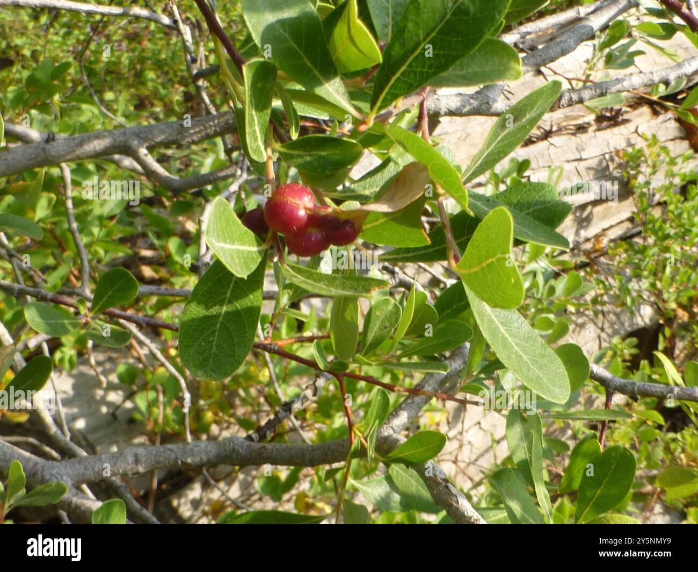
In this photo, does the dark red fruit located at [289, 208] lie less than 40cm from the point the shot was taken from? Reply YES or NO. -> YES
